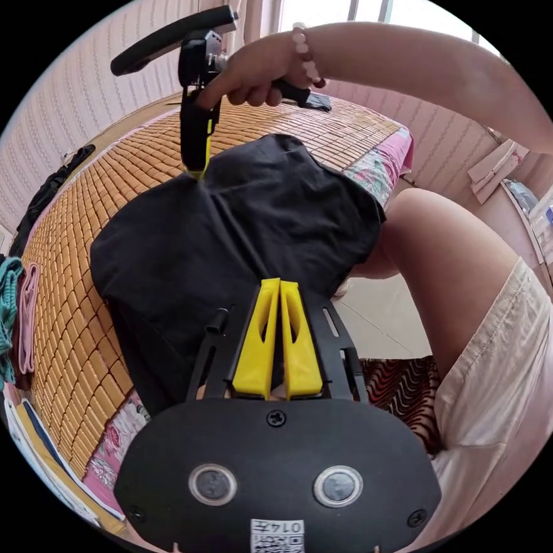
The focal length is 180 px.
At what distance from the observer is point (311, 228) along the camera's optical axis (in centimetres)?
18.7

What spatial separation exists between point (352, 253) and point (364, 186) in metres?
0.156

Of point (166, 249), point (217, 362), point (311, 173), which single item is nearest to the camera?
point (217, 362)

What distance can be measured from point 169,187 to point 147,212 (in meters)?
0.041

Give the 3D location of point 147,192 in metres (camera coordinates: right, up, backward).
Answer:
(-0.166, 0.107, -0.176)

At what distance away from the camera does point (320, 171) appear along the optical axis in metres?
0.215

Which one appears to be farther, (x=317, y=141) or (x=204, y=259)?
(x=317, y=141)

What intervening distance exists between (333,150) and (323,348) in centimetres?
37.8

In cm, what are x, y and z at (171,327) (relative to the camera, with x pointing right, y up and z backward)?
(-8.8, -4.2, -12.9)

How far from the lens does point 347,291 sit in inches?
29.52

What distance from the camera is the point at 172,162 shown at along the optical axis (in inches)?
11.10

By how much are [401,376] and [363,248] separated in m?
0.205

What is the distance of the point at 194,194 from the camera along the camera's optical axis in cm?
17.8

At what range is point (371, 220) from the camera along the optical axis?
21.5cm

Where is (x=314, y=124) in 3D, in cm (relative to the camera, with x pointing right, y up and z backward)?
(9.6, 40.7, -36.2)

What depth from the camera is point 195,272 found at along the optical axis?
14.9cm

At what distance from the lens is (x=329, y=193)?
20.7cm

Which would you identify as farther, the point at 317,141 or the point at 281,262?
the point at 317,141

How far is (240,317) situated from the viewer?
8.9 centimetres

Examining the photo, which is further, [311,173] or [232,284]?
[311,173]

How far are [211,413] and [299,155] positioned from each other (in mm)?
282

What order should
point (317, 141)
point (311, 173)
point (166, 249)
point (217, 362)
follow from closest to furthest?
point (217, 362) → point (166, 249) → point (311, 173) → point (317, 141)

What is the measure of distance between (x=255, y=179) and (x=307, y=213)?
0.247ft
